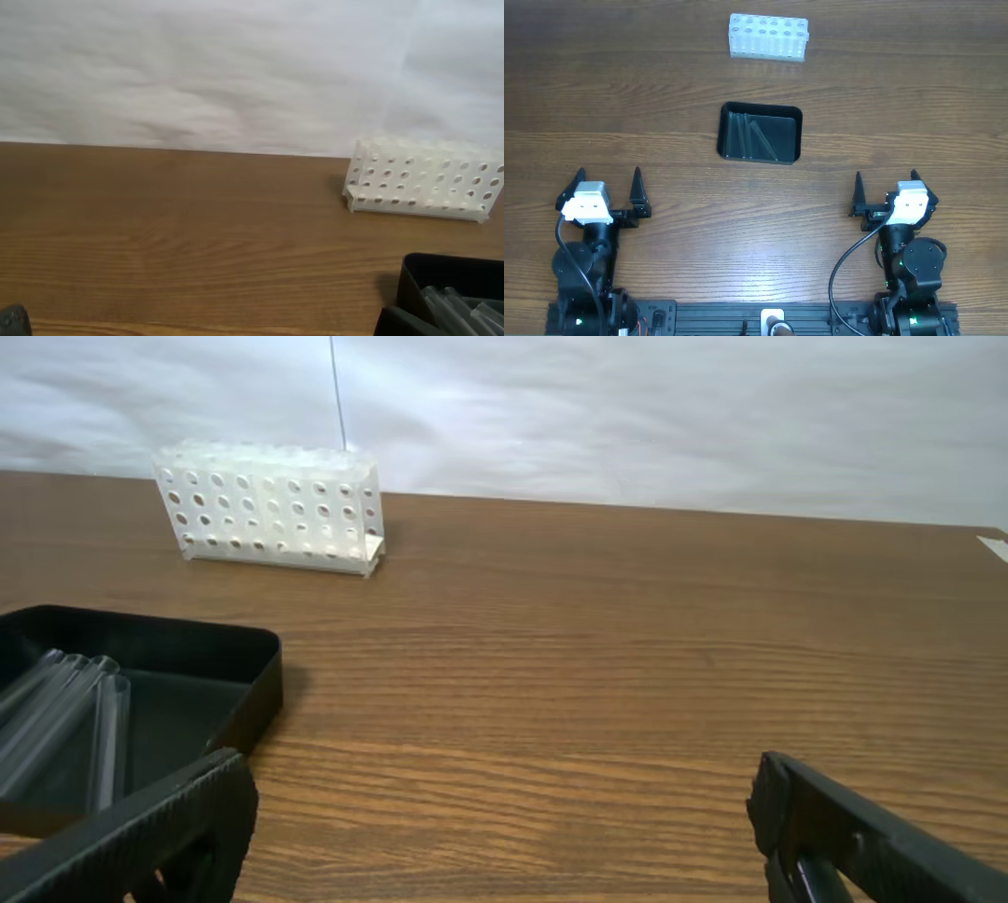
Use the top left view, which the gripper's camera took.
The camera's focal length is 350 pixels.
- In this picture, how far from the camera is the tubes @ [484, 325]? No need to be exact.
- 31 cm, roughly.
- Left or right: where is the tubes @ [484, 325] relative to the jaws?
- Right for the tubes @ [484, 325].
